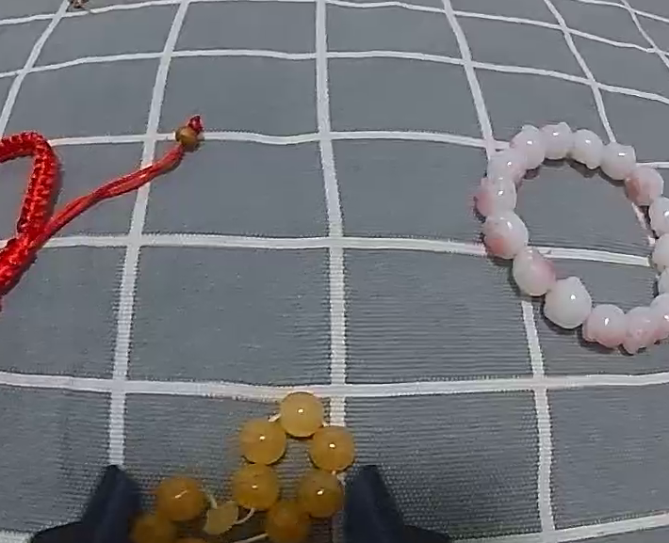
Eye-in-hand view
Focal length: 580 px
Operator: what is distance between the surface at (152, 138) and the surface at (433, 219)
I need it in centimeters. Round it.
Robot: 8 centimeters.
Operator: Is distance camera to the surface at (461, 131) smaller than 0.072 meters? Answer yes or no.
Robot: No.
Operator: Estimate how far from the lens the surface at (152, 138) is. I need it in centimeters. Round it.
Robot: 16 centimeters.
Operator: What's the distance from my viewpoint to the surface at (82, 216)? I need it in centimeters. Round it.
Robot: 14 centimeters.
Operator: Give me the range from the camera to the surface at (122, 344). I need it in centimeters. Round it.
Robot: 12 centimeters.
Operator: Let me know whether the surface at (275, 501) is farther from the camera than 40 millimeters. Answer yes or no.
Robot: Yes.
